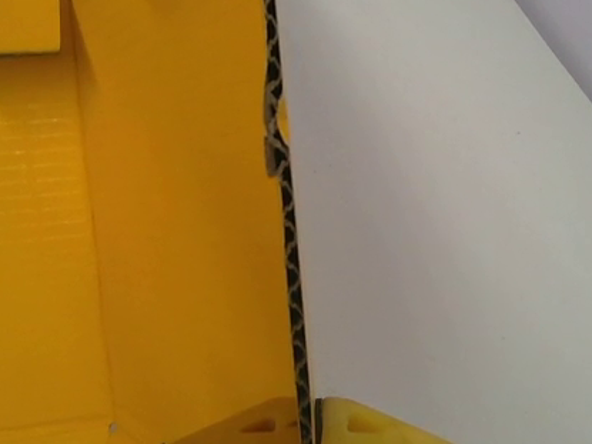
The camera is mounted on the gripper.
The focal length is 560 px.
- Tell me if the spot at pixel (9, 439) is farther away than the spot at pixel (320, 190). Yes or no?
- No.
- The spot at pixel (337, 90) and the spot at pixel (340, 290): which is further from the camera?
- The spot at pixel (337, 90).
- What depth does the camera see the spot at pixel (373, 363) at? Use mm.
- 253 millimeters.
- Estimate how far from the lens the spot at pixel (442, 419) is. Use mm.
- 256 millimeters.
